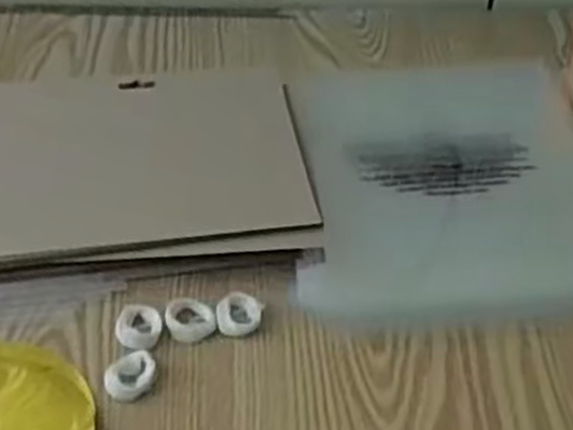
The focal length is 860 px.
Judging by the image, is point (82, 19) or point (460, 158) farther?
point (82, 19)

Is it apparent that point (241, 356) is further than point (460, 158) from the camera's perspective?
No

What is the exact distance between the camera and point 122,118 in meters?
0.592

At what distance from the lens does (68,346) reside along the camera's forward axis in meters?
0.458

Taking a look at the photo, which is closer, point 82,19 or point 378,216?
point 378,216

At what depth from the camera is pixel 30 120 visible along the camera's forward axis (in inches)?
23.38

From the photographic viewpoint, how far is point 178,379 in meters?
0.445

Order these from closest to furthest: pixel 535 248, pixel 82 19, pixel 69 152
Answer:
pixel 535 248 → pixel 69 152 → pixel 82 19

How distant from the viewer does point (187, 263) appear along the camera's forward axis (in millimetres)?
507

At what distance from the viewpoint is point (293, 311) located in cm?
47.7

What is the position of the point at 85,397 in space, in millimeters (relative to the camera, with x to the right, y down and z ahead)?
(-98, 89, 431)

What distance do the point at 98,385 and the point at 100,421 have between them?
2.1cm

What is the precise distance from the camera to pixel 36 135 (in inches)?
22.85

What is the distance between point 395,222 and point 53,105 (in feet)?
0.832

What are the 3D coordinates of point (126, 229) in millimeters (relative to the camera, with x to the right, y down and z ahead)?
(-95, 8, 524)

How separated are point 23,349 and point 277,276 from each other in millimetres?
141

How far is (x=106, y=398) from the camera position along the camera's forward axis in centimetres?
43.3

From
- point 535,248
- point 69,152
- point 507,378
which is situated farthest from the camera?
point 69,152

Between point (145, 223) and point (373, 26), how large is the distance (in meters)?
0.292

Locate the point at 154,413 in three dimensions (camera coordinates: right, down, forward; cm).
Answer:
(-6.5, 9.7, 42.9)

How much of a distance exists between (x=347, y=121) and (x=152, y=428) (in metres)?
0.257

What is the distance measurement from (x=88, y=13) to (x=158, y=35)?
0.212ft

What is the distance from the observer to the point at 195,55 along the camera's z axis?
67.8 centimetres
